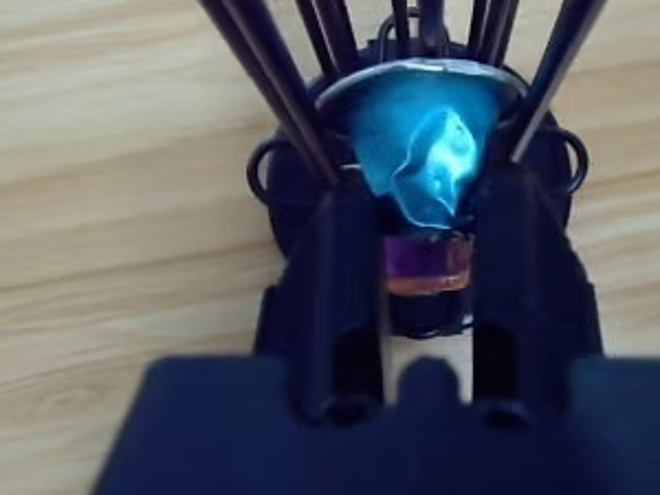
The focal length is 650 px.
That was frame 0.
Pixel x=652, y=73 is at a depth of 9.1 inches.
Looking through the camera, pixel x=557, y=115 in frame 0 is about 9.3 inches away.
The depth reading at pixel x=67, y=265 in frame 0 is 10.0 inches.
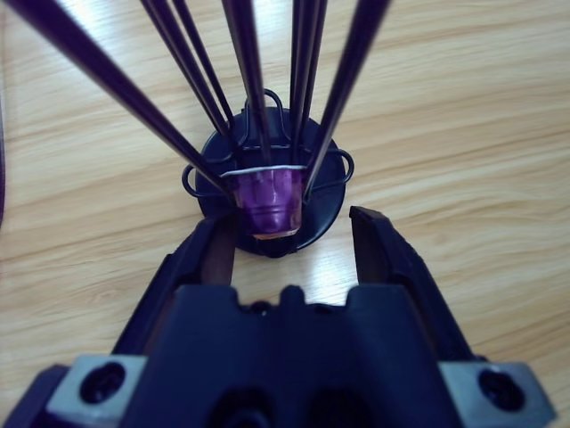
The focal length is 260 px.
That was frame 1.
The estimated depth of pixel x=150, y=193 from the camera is 7.8 inches.
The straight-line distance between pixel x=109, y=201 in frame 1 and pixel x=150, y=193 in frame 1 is 1.2 inches.
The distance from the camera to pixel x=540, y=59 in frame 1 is 8.4 inches.
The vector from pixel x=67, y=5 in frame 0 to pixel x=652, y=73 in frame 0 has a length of 9.0 inches.
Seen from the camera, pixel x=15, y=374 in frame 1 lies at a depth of 7.3 inches.
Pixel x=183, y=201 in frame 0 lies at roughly 9.9 inches from the camera.
